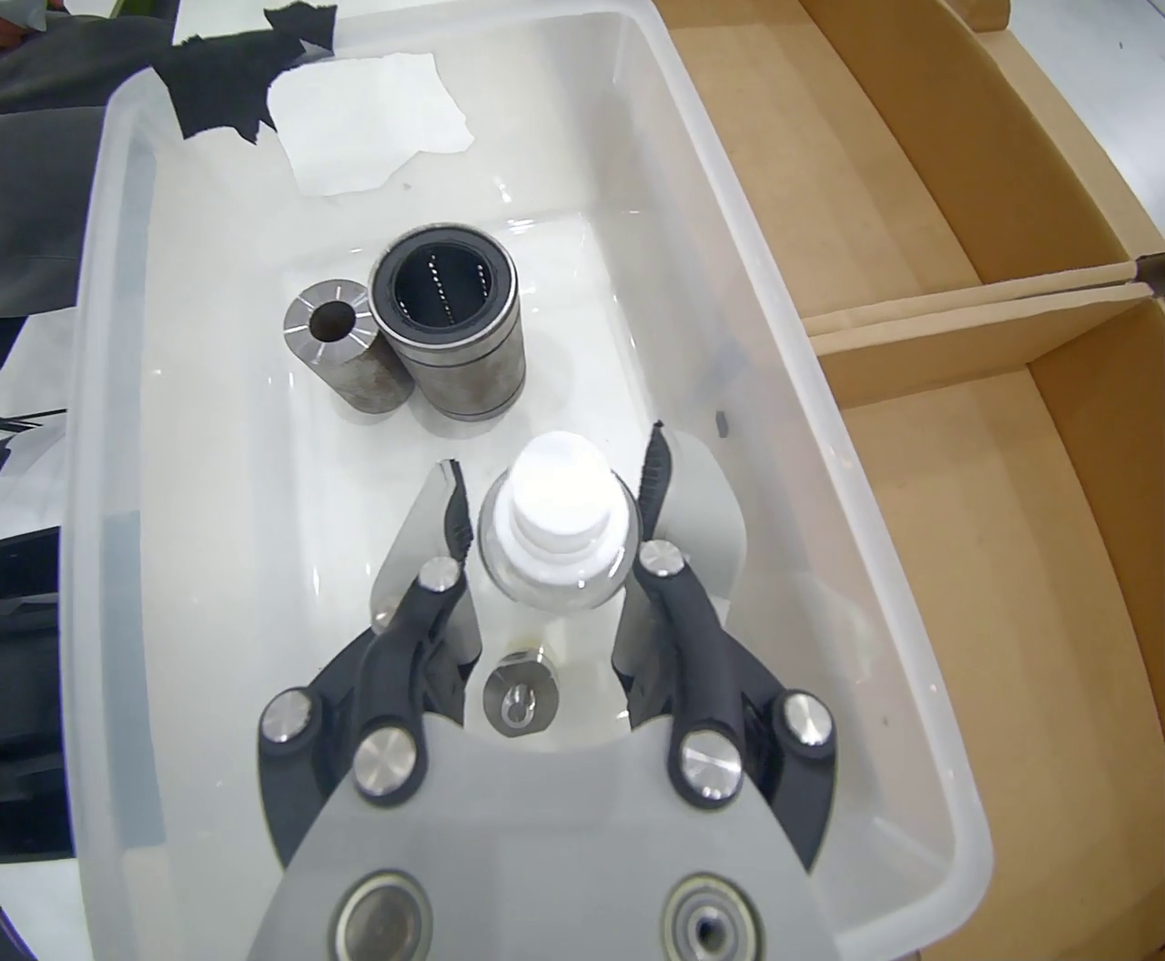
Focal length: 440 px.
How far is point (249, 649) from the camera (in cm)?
17.3
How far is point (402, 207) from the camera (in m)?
0.214
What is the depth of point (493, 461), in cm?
20.5
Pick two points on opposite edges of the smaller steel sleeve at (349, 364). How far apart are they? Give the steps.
Physical size ≈ 5.8 cm
Opposite edges: (311, 287), (374, 413)
Size in the image = √((374 − 311)² + (413 − 287)²) = 141 px
